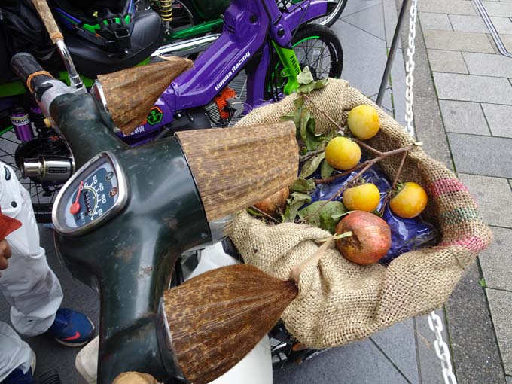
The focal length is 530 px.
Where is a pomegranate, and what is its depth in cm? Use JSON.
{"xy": [364, 238], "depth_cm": 92.4}
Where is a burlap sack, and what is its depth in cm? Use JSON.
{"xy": [344, 281], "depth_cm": 90.9}
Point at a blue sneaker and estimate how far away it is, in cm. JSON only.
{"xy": [71, 328], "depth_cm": 152.9}
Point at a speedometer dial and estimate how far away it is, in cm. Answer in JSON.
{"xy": [90, 195], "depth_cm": 62.1}
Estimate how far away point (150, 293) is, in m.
0.59
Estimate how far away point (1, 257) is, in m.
1.09
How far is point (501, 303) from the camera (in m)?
1.66
